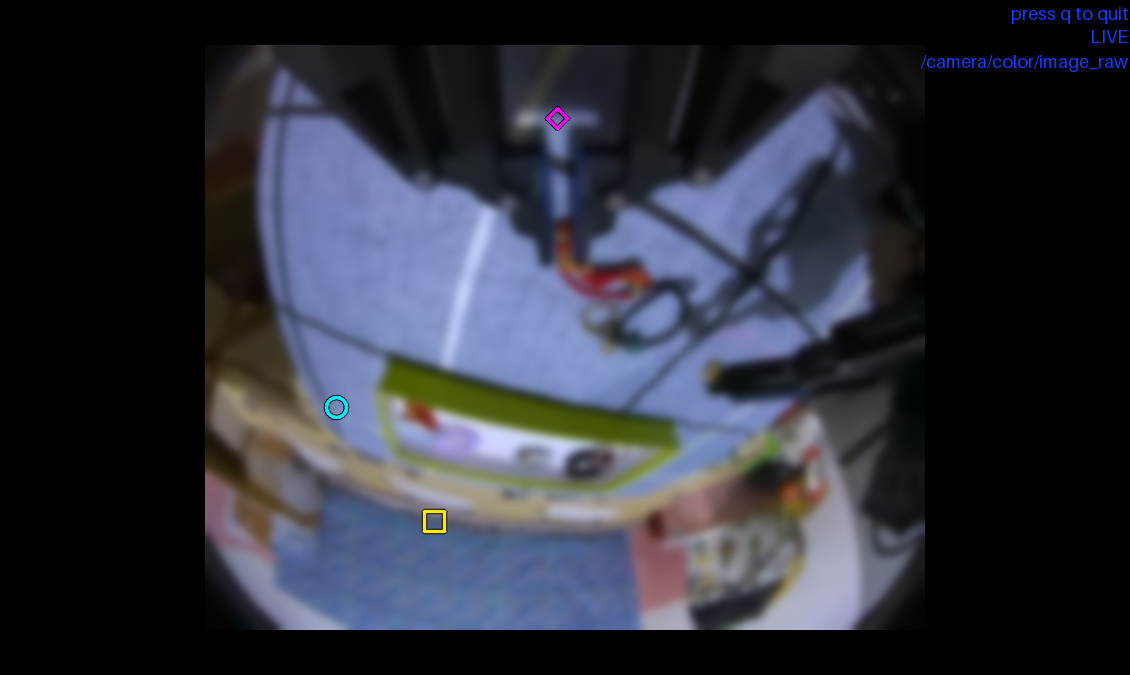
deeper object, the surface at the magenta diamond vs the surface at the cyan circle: the surface at the cyan circle
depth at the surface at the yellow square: 0.99m
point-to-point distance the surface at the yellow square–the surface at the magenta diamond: 1.52m
